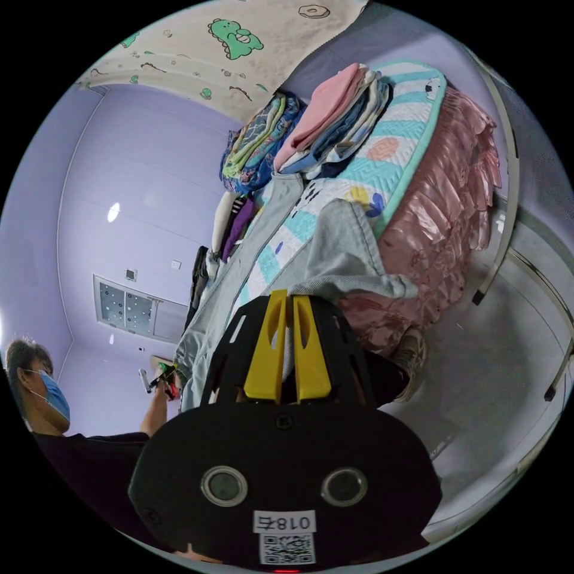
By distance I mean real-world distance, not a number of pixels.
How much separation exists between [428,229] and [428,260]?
8.4 centimetres

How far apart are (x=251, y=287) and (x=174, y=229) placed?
149.6 centimetres

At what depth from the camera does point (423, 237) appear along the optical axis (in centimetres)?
24.3

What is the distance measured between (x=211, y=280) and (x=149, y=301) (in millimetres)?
1514

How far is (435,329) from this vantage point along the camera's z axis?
465mm

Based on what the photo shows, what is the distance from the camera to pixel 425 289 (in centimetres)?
35.7

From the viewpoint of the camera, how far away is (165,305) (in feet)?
5.766

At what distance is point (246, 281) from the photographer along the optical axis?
0.518m

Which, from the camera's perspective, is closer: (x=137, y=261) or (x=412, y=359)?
(x=412, y=359)

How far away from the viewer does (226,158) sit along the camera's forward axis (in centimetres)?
112.1

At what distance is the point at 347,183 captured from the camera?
25.9 cm

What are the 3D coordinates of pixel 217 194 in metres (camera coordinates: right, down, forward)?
(-0.674, -0.942, 1.369)

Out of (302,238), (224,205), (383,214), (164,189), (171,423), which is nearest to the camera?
(171,423)

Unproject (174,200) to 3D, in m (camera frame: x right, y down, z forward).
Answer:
(-1.062, -0.871, 1.233)

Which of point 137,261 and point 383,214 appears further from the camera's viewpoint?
point 137,261

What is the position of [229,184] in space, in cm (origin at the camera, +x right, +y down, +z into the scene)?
(-47.1, -86.8, 114.4)

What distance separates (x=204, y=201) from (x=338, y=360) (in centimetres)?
177.0

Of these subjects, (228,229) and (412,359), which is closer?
(412,359)

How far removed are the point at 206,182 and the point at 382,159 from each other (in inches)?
63.72

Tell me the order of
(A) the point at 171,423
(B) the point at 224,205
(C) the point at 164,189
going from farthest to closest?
(C) the point at 164,189 → (B) the point at 224,205 → (A) the point at 171,423

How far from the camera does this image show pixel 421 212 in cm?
21.4

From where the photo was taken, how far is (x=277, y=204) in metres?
0.529

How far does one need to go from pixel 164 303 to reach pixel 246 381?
2.240 m
